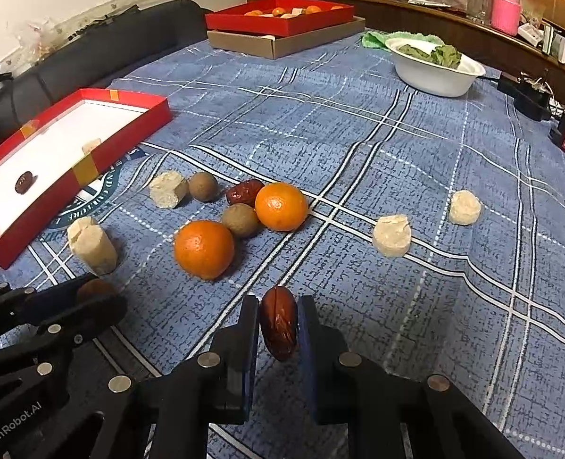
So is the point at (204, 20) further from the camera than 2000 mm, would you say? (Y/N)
N
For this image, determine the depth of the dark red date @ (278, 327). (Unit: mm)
Its depth is about 112 mm.
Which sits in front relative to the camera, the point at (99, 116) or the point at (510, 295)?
The nearer one is the point at (510, 295).
